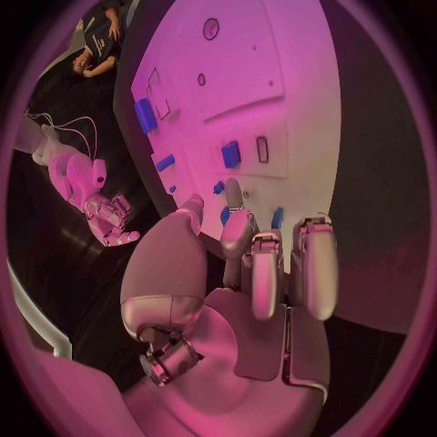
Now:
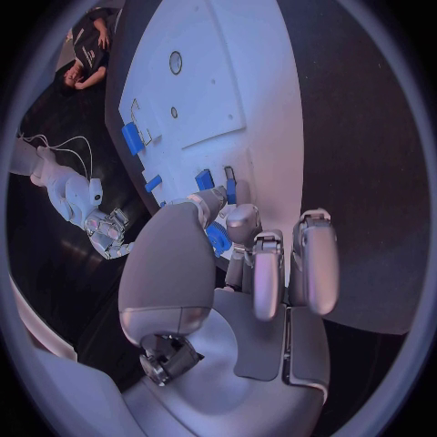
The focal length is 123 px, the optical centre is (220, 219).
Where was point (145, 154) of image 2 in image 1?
[158, 132]
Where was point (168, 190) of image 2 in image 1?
[181, 172]
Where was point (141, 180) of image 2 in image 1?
[149, 164]
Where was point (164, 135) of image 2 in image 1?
[184, 108]
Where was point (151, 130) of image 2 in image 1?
[170, 101]
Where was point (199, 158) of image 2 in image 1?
[226, 129]
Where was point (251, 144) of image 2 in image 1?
[288, 114]
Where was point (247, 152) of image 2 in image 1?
[283, 122]
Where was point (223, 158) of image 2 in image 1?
[255, 128]
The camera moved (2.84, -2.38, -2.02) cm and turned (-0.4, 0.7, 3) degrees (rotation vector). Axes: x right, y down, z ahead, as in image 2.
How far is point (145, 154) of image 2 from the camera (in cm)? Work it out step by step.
In image 1: (158, 132)
Lens distortion: too large to triangulate
Estimated depth ≈ 25.8 cm
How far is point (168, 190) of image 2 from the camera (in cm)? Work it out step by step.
In image 1: (181, 172)
Lens distortion: too large to triangulate
Estimated depth ≈ 25.9 cm
